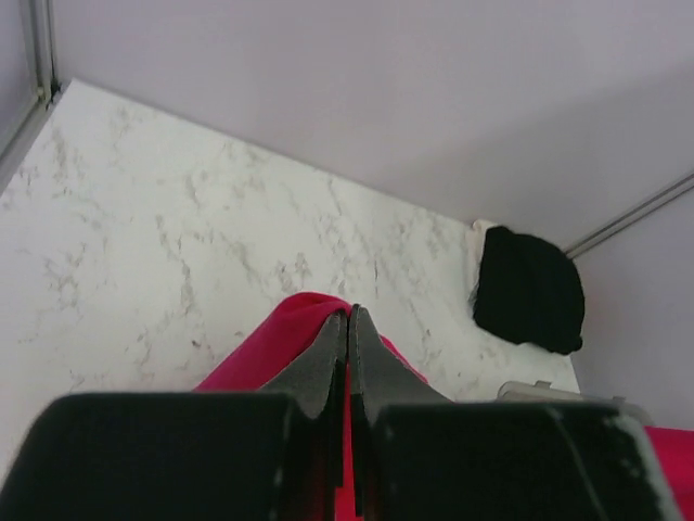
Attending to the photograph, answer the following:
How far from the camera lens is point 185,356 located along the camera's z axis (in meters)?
0.576

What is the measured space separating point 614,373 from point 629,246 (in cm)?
29.7

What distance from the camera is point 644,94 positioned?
2.432ft

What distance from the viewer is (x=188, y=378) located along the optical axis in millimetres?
563

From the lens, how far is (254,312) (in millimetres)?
657

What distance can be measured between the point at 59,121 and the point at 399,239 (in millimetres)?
631

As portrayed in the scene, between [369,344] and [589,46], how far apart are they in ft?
2.519

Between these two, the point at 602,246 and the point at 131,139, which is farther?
the point at 602,246

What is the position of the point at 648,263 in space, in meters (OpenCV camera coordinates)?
(0.662, 0.002, 0.941)

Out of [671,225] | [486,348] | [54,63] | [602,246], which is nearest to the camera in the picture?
[54,63]

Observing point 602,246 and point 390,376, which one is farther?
point 602,246

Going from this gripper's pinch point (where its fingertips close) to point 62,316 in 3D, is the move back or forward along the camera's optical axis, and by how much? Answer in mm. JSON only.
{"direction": "forward", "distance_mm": 380}

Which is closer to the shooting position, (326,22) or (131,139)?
(326,22)

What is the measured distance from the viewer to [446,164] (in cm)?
88.1

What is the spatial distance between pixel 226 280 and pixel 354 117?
14.87 inches

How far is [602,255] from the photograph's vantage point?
3.431ft

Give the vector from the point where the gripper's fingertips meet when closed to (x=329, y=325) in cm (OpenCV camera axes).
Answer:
(-0.5, -0.1, -2.6)

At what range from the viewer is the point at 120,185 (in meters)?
0.655

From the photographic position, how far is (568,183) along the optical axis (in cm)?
92.6

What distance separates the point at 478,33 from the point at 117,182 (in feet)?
1.988

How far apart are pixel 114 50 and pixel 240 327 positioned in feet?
1.603

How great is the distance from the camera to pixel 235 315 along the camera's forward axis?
640 millimetres

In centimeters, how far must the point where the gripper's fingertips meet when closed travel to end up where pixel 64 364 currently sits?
50.6

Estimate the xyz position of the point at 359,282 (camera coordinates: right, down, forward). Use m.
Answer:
(0.012, 0.038, 0.786)

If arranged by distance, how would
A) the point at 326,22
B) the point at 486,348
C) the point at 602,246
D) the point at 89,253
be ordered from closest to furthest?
1. the point at 89,253
2. the point at 326,22
3. the point at 486,348
4. the point at 602,246

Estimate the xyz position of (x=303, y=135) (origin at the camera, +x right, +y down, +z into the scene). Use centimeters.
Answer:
(-9.6, -24.5, 81.9)

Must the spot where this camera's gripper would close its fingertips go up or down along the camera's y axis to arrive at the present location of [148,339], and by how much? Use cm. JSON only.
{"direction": "down", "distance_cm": 8.4}
